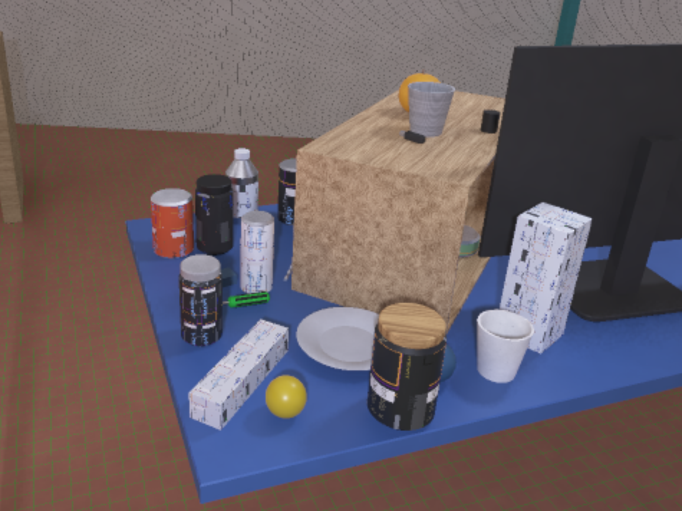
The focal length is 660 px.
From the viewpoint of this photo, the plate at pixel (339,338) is 999 mm away.
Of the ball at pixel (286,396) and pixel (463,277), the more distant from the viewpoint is pixel (463,277).
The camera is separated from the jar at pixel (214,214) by 1154 mm.
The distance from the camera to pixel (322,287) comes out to 1086 mm.
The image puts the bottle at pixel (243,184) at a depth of 1275 mm.
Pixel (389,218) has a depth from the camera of 981 mm.
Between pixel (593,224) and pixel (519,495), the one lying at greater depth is pixel (519,495).
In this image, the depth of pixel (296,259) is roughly 1084 mm.
